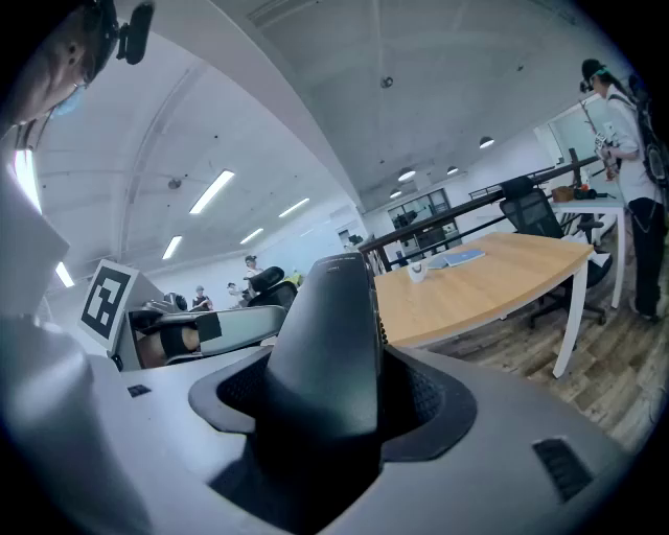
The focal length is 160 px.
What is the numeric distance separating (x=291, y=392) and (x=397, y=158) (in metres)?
5.868

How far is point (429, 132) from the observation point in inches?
125.44

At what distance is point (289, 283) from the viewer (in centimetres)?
133.5

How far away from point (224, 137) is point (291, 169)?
2.034 meters

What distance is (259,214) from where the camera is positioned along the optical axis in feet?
16.875

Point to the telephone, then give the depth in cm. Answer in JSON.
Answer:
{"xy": [328, 344], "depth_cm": 8.9}

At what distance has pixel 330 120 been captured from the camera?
2325mm

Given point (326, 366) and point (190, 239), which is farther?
point (190, 239)

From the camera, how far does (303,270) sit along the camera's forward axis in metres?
5.485

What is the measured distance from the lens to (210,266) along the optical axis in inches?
177.59

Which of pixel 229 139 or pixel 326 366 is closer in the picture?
pixel 326 366

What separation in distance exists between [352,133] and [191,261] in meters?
5.769

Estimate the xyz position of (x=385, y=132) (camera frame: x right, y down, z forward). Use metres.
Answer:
(1.248, -3.268, 3.003)

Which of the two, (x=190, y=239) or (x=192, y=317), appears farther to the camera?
(x=190, y=239)

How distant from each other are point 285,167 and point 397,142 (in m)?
3.105

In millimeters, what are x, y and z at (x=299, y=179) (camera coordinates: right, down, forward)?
(-1011, -2669, 4324)

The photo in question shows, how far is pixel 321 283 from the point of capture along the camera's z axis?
12.5 centimetres

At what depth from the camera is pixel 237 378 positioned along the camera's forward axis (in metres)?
0.062
